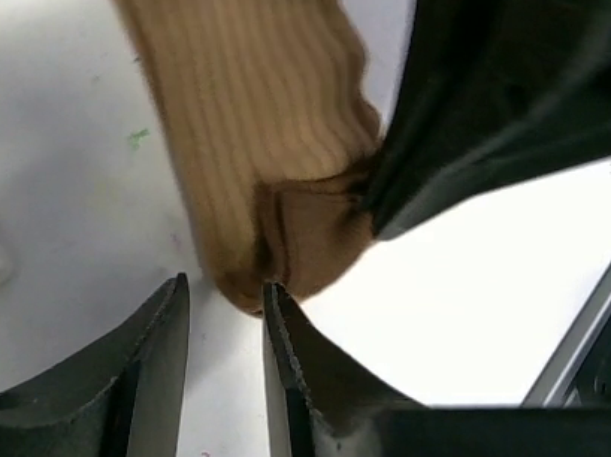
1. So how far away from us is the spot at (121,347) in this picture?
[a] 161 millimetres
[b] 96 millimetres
b
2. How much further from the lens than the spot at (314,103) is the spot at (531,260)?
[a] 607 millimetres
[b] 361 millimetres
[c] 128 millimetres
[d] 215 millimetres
c
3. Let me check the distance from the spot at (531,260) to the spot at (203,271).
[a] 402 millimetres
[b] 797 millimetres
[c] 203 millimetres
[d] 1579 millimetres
c
